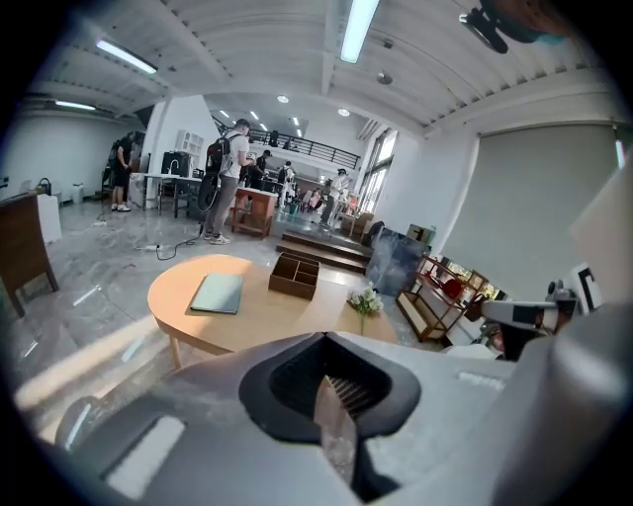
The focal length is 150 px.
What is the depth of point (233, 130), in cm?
133.9
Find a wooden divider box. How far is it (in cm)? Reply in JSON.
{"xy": [298, 274], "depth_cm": 63.8}
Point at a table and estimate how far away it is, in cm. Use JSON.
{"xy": [188, 295], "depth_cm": 40.2}
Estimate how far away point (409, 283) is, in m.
1.73
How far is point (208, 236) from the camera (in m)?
1.76
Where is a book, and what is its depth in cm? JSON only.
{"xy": [218, 294], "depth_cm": 45.2}
